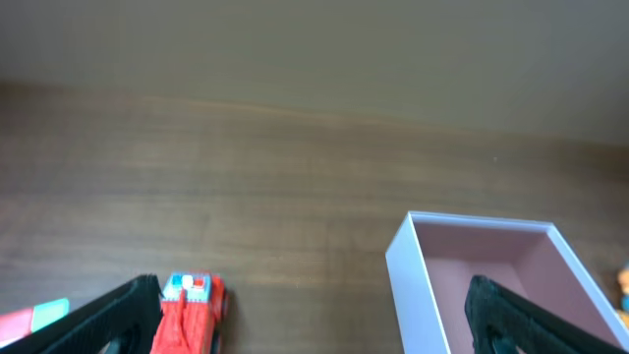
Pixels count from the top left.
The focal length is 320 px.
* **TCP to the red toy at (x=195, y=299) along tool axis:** 137 millimeters
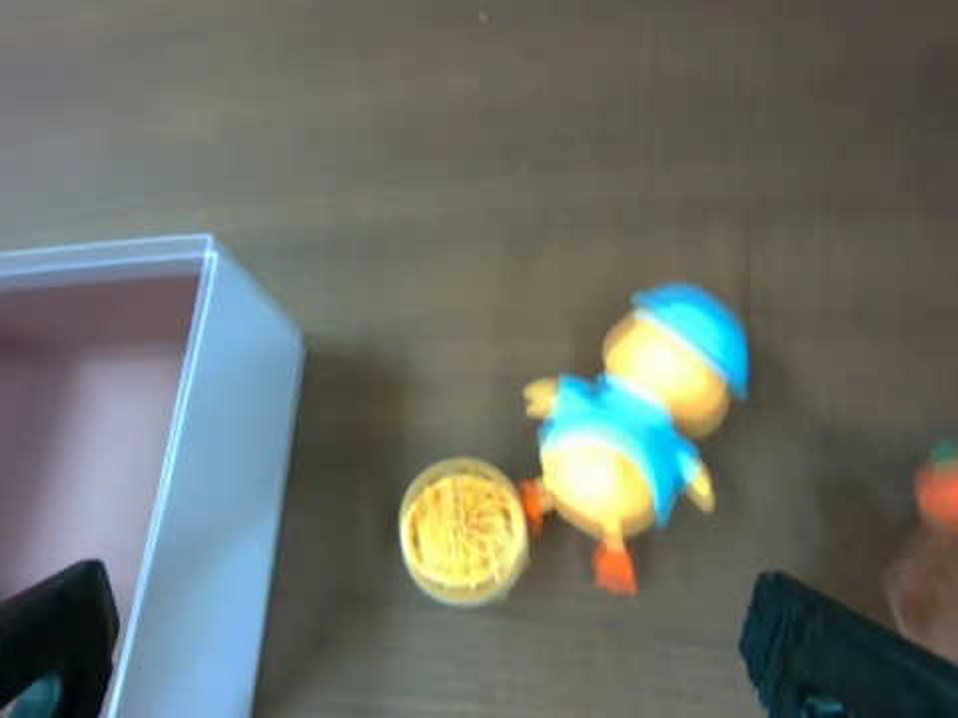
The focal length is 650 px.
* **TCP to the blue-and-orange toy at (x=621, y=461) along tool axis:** 124 millimeters
